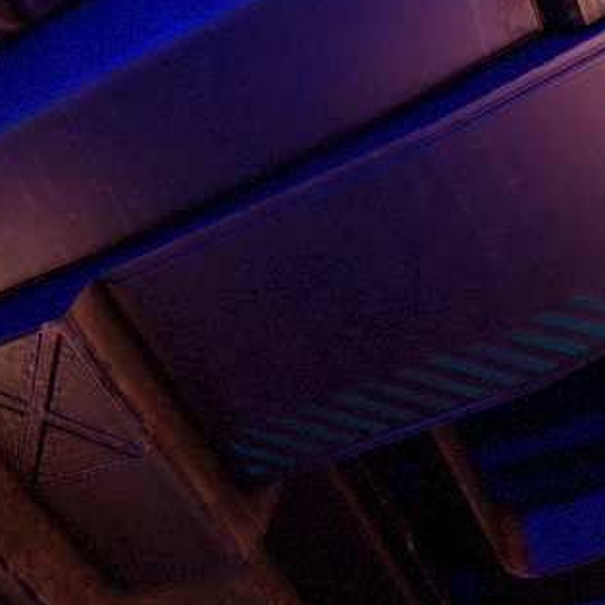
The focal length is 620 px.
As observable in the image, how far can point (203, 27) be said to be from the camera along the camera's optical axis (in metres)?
1.11

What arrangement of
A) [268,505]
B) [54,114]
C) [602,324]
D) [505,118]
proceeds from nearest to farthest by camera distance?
[505,118] < [54,114] < [602,324] < [268,505]

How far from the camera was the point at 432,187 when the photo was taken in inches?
45.2

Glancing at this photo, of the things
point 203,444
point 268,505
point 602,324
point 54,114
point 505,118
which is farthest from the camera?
point 268,505

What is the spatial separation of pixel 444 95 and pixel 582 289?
1.64ft

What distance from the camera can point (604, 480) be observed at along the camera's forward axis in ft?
8.77

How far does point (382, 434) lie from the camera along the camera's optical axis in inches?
57.9

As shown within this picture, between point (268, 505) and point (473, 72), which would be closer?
point (473, 72)

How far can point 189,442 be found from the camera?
1.43 metres

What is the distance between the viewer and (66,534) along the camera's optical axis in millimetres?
1539

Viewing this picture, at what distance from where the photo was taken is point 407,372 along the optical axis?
4.52ft

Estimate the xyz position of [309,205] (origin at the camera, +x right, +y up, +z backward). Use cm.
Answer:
(1, 19, -117)

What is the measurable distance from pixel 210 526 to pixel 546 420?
5.14 ft

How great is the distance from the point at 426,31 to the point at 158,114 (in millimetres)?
566

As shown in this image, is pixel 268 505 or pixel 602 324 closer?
pixel 602 324

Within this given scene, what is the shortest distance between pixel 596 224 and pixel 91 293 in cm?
102

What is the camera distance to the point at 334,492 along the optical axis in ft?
7.10

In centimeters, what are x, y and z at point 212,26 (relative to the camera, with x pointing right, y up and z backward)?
(-17, 54, -111)

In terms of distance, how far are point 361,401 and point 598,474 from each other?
5.54 feet

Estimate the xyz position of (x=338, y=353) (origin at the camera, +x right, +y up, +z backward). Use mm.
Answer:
(76, -97, -1355)

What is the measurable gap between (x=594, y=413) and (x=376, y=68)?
1.85 m

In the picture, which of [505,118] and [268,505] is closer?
[505,118]

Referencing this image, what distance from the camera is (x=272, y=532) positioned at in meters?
2.35
